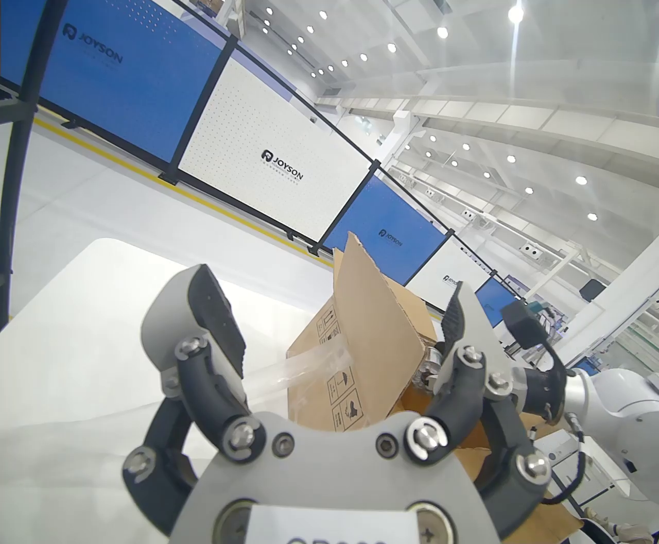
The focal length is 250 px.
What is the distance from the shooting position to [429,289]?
3660 millimetres

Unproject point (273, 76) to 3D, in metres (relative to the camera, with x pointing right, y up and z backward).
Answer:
(-0.474, 1.473, -1.784)

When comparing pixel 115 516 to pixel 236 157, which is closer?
pixel 115 516

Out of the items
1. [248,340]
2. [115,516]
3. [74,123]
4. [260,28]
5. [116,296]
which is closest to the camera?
[115,516]

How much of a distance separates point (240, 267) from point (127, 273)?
53.05 inches

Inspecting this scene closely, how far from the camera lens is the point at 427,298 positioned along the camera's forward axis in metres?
3.761

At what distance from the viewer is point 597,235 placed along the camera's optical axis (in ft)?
22.629

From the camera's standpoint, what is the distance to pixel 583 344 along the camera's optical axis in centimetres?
515.0

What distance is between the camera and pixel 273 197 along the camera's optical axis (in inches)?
90.42

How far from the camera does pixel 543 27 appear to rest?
483.3 cm

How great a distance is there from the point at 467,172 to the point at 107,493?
36.414 feet

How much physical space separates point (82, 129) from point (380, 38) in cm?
920.6

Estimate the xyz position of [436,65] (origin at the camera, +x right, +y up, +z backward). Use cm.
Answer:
(324.9, 677.5, -764.8)

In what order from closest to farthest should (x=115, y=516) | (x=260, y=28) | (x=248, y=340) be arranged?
(x=115, y=516), (x=248, y=340), (x=260, y=28)

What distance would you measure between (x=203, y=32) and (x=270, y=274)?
5.608ft

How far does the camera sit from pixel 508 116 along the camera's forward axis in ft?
23.416

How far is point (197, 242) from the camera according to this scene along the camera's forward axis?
1612 millimetres

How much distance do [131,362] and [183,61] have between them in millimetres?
2178

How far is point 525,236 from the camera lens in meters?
8.069

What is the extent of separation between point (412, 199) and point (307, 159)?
1.239 meters

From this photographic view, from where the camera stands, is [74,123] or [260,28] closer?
[74,123]

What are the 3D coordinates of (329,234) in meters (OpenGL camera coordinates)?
(-0.067, 0.418, -2.688)

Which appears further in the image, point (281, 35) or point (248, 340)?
point (281, 35)
